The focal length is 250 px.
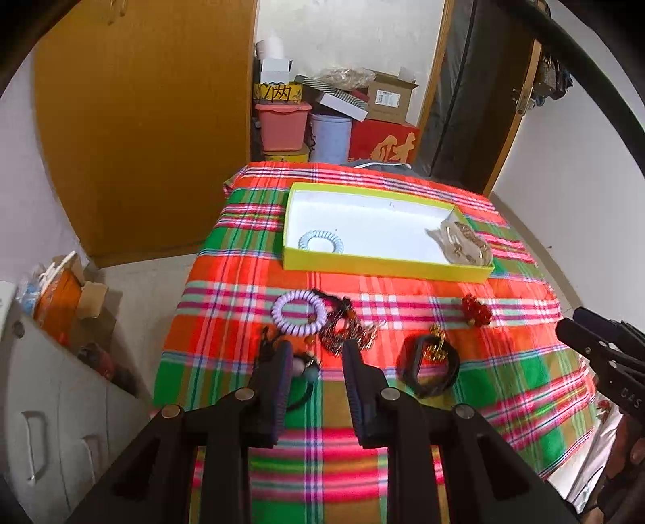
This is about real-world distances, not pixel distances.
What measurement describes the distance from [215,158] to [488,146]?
1.964 m

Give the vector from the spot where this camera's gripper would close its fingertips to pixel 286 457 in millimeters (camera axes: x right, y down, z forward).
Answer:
(-25, 99, 22)

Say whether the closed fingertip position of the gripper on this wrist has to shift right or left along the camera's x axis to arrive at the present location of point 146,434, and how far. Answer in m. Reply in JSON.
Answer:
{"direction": "left", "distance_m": 0.053}

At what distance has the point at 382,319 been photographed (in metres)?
0.247

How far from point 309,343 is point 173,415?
16.4cm

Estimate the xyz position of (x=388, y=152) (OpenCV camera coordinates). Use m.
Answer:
(0.361, -0.679, 1.152)

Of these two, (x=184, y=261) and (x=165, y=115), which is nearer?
(x=165, y=115)

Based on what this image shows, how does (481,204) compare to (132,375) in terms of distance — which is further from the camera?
(132,375)

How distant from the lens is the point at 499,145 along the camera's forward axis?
50.93 inches

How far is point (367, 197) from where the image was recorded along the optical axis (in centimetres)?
36.6

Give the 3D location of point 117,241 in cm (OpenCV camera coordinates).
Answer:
(-82.3, -16.2, 75.1)

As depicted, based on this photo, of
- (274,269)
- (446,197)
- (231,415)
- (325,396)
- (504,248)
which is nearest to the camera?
(231,415)

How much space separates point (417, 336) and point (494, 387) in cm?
11.2

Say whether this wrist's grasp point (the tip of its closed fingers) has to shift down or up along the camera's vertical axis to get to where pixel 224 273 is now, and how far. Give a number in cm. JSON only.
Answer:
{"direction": "up", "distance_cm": 4.4}

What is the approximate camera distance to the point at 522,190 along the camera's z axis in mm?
1385

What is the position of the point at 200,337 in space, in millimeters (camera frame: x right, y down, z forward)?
(-111, 52, 209)

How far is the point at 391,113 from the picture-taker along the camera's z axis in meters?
0.986

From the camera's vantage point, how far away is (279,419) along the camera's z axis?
0.071 m

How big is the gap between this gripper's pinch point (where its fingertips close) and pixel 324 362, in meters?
0.088

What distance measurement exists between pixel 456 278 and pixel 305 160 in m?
0.897

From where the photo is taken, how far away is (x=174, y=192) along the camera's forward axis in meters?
0.697

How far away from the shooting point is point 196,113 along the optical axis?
20.51 inches

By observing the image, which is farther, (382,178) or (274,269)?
(382,178)

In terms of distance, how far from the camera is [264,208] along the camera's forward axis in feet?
1.141

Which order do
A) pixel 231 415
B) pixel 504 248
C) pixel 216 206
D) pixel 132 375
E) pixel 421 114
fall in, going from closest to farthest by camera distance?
pixel 231 415, pixel 504 248, pixel 132 375, pixel 216 206, pixel 421 114

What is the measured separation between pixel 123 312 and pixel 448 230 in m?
1.033

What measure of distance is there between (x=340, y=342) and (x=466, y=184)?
2.219 meters
